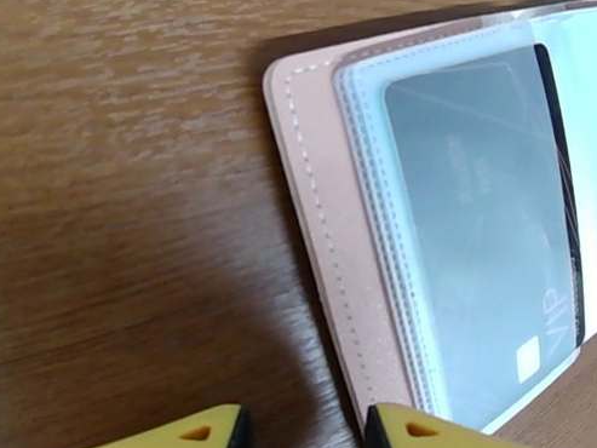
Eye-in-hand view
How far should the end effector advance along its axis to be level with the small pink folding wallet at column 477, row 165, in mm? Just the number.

39

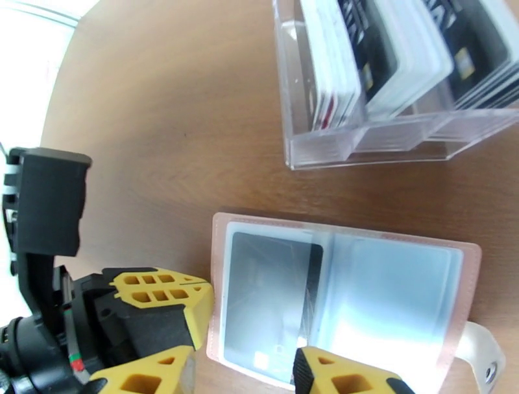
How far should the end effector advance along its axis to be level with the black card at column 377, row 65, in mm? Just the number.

33

